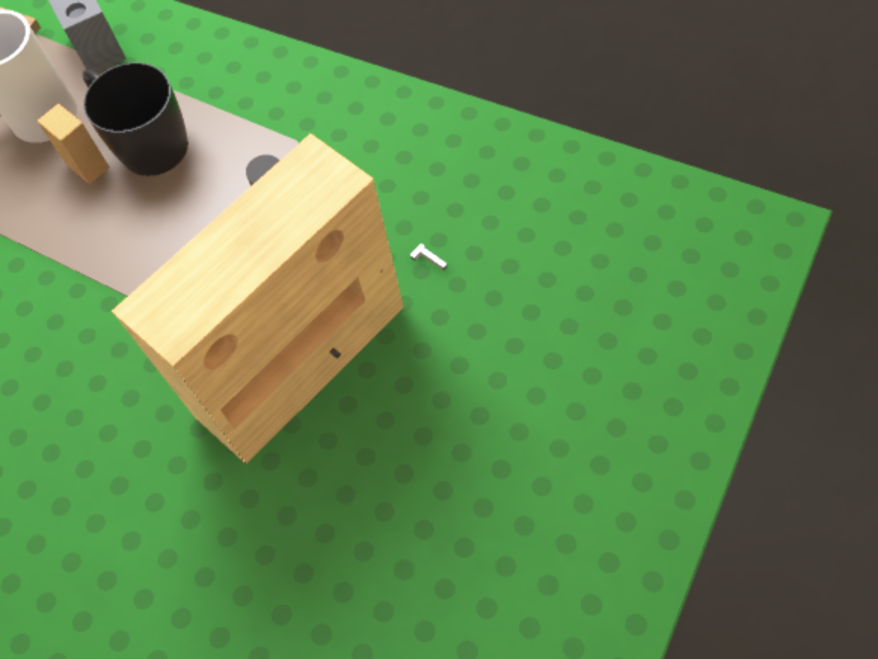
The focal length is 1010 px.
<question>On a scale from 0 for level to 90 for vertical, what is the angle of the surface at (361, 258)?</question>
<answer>around 90 deg</answer>
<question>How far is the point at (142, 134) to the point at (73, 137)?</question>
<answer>around 7cm</answer>
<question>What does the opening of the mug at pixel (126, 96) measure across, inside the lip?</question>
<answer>around 8cm</answer>
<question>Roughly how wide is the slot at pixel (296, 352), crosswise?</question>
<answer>around 4cm</answer>
